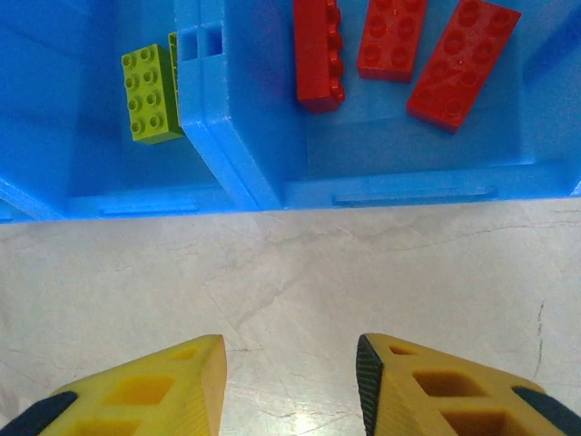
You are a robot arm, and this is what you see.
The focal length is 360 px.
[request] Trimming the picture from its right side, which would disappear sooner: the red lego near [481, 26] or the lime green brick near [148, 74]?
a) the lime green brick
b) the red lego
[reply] b)
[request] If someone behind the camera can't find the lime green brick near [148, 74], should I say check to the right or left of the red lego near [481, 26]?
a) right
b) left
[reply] b)
